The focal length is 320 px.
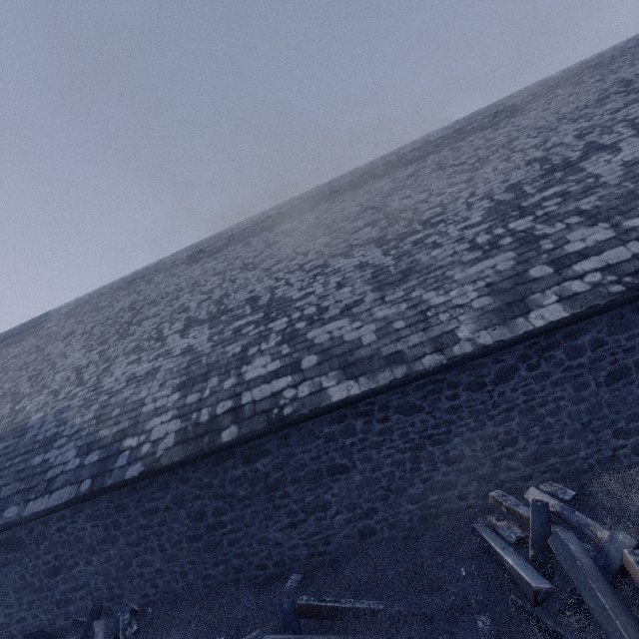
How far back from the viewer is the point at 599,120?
8.16 meters

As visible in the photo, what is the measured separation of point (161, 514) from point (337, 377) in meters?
4.31

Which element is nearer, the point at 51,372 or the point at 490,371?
the point at 490,371

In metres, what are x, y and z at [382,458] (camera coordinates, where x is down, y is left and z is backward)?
(2.40, -1.09, -5.52)

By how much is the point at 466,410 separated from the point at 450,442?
1.98 ft

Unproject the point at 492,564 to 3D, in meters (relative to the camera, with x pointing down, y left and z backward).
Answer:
(3.30, -2.33, -4.30)

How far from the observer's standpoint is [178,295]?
1048cm

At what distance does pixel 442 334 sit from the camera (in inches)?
217

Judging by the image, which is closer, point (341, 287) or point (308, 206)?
point (341, 287)

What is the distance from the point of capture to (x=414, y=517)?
5469 mm

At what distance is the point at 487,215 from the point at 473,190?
4.43 feet

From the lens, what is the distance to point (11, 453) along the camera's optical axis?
25.7 ft

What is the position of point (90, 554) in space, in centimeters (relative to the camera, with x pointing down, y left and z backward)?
(466, 454, -634)

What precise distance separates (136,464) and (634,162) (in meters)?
11.7

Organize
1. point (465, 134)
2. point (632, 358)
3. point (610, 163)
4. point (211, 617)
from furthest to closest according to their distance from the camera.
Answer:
point (465, 134), point (610, 163), point (211, 617), point (632, 358)

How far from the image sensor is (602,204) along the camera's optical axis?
6.13 meters

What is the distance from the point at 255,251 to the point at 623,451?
998 centimetres

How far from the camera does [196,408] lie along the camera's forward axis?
21.4 ft

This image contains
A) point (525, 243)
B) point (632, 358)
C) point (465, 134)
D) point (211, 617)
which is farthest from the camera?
point (465, 134)

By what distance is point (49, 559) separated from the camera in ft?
21.2

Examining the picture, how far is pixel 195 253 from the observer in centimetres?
1244

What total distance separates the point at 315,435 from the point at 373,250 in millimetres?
4797
